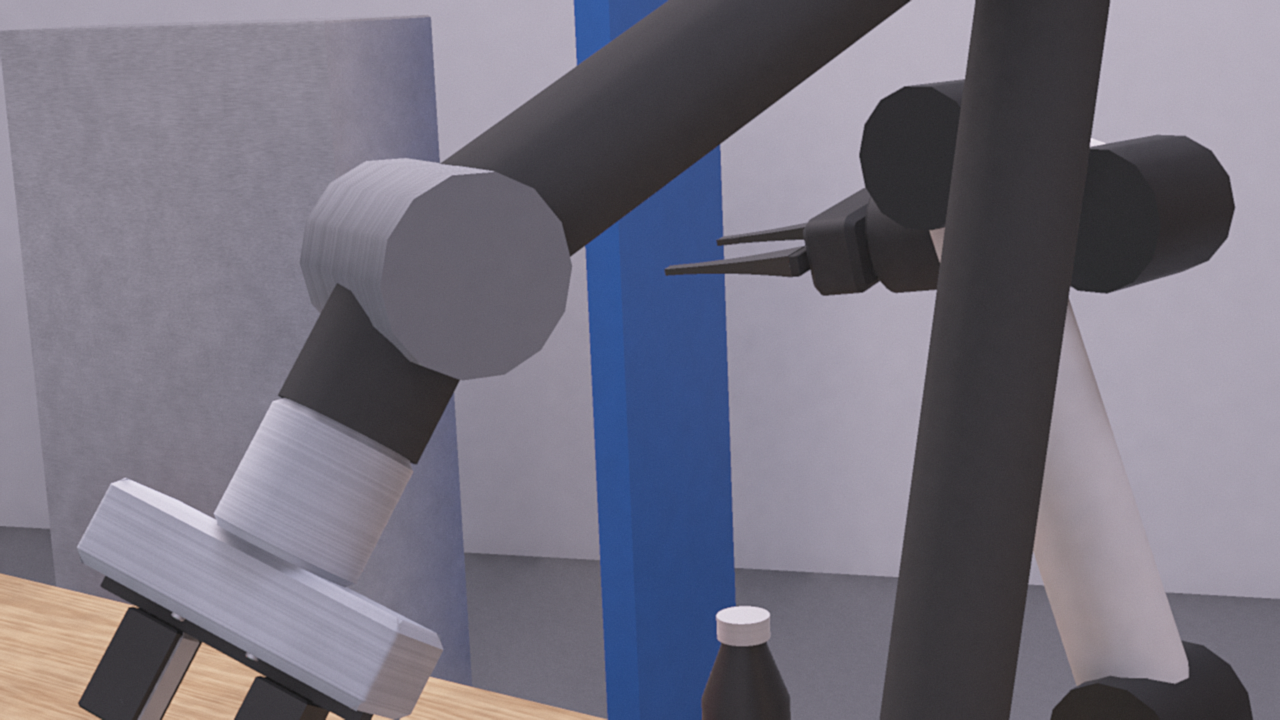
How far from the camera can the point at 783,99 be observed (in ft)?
14.64

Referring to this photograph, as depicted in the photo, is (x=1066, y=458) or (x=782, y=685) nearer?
(x=1066, y=458)

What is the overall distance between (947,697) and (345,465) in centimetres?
30.8

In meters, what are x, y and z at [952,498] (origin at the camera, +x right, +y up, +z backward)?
(0.136, -0.060, -0.840)

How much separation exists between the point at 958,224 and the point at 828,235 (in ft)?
0.85

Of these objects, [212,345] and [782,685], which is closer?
[782,685]

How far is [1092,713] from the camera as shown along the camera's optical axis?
101.0cm

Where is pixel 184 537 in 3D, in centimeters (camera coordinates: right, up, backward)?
(-16.5, -6.4, -69.6)

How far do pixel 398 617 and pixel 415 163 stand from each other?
0.17m

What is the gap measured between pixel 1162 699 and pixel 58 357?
121.60 inches

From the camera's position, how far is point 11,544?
17.078 ft

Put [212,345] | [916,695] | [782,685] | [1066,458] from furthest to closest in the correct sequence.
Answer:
[212,345], [782,685], [1066,458], [916,695]

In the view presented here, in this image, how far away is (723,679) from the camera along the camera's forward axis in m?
1.08

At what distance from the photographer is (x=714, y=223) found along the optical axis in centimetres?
366.1

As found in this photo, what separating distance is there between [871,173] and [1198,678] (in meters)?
0.32

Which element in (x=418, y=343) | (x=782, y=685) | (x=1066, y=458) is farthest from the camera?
(x=782, y=685)

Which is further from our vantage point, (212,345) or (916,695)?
(212,345)

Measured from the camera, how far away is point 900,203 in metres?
1.04

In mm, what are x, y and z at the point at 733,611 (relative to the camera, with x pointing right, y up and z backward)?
(53, -143, -1093)

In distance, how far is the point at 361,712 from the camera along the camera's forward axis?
26.73 inches

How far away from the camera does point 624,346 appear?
3461 millimetres

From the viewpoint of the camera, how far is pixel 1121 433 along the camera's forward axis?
14.351 feet

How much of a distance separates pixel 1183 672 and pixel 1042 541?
0.329 ft
